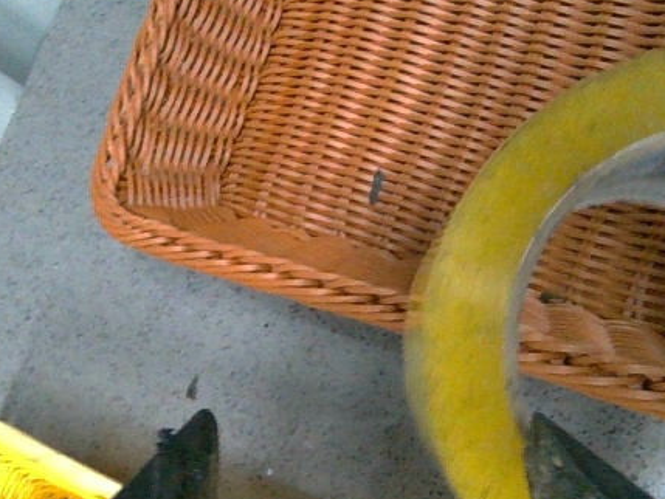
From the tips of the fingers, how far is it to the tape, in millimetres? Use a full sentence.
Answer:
From the end effector fingertips to the tape it is 71 millimeters.
